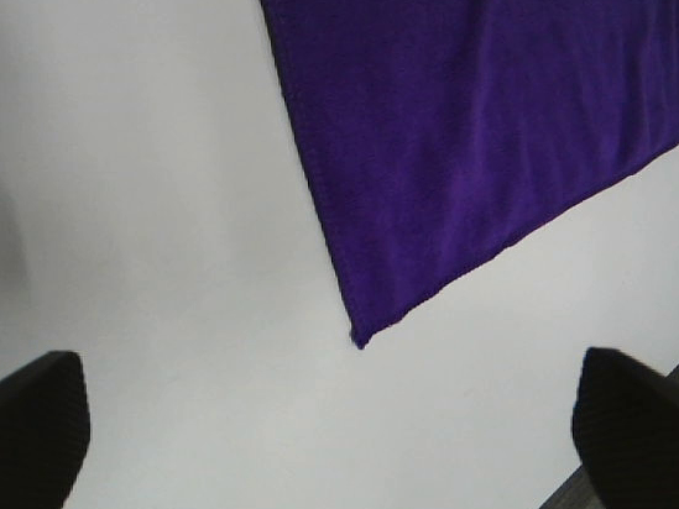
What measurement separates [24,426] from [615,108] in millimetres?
295

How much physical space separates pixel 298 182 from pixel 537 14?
0.448 feet

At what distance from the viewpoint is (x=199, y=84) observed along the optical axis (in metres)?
0.161

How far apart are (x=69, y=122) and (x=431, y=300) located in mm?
142

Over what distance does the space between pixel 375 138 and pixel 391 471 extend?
0.122 m

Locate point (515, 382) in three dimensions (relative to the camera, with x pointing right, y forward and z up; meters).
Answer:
(0.078, 0.277, -0.057)

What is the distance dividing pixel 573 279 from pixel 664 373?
0.445 feet

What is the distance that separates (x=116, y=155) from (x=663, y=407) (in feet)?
0.416

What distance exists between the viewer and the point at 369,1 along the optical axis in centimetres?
19.2

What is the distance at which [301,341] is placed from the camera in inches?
7.65

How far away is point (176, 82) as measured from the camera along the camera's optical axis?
0.514ft

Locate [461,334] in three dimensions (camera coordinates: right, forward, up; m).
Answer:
(0.049, 0.247, -0.032)

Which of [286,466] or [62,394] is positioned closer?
[62,394]

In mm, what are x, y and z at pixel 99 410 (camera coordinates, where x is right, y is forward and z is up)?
(-60, 156, -39)

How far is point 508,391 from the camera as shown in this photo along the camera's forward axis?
0.902ft

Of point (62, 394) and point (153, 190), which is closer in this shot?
point (62, 394)

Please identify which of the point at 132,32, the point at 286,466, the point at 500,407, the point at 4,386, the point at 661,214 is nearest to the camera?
the point at 4,386

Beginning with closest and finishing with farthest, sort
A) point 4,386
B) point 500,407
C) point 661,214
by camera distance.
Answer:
point 4,386 < point 500,407 < point 661,214

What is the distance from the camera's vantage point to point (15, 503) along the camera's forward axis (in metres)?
0.096

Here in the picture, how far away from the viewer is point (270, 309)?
185 millimetres

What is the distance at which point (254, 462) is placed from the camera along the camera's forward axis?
188 millimetres

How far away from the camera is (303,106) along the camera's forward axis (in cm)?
18.2

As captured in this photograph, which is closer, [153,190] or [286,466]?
[153,190]
